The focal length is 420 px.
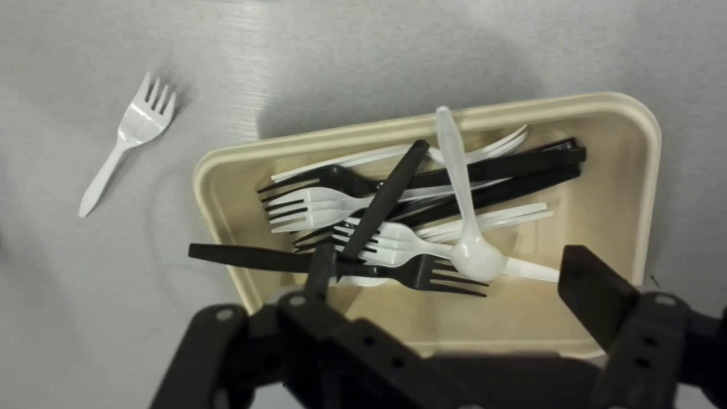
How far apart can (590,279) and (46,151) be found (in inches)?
12.85

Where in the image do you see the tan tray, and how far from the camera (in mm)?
(341, 132), 182 mm

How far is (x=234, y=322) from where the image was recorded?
0.346ft

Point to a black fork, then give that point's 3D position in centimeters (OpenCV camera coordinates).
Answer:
(250, 256), at (-6.3, 2.8, 22.6)

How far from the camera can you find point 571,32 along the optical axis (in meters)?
0.191

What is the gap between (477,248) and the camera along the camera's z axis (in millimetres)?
225

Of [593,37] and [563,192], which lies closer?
[593,37]

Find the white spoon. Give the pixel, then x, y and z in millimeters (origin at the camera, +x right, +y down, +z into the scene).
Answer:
(480, 258), at (63, 29, 227)

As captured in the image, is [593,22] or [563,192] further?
[563,192]

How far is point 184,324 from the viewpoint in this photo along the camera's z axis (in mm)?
351

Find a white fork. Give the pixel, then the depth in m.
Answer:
(141, 119), 0.247 m

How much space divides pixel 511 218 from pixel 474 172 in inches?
1.50

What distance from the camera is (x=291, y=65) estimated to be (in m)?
0.221

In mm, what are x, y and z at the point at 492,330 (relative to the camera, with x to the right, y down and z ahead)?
(73, 72, 239)

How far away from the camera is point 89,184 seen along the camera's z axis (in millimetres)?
288

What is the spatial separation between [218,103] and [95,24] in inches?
2.97

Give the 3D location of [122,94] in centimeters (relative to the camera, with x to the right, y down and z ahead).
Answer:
(-14.4, -6.6, 24.7)

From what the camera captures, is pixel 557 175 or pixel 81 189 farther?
pixel 81 189

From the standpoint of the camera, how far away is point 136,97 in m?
0.243

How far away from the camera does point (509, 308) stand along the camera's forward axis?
9.63 inches

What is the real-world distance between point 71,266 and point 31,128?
0.395 feet
